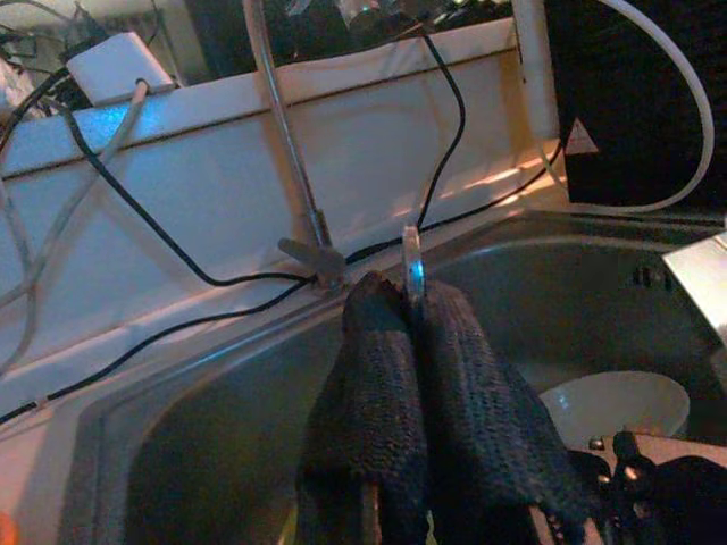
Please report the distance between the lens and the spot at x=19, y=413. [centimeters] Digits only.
40.4
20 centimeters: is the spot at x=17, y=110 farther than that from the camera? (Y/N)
Y
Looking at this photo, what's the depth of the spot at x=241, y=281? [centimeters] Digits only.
45.6
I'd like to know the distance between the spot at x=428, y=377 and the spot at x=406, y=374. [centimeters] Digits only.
0.5
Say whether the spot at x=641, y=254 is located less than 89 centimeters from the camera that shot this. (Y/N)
Y
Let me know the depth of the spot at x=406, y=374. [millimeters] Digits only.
67
